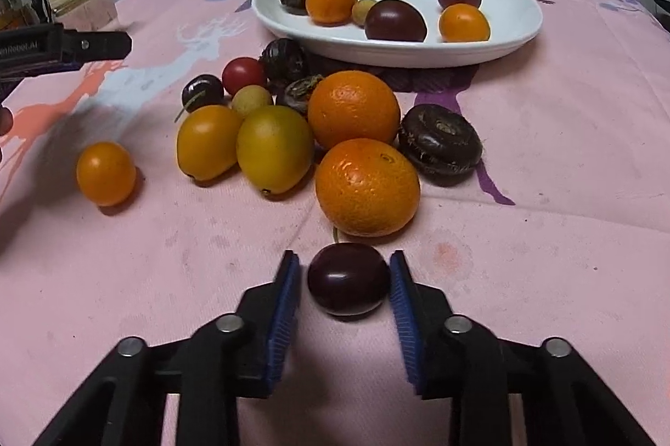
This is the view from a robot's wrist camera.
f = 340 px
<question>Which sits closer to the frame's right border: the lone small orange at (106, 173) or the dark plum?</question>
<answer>The dark plum.</answer>
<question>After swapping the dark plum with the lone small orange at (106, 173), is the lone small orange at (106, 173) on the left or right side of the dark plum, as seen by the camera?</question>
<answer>Right.</answer>
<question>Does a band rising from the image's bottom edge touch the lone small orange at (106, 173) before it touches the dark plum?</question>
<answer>No.</answer>
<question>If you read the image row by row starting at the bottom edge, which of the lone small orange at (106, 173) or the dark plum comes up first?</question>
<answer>The dark plum.</answer>
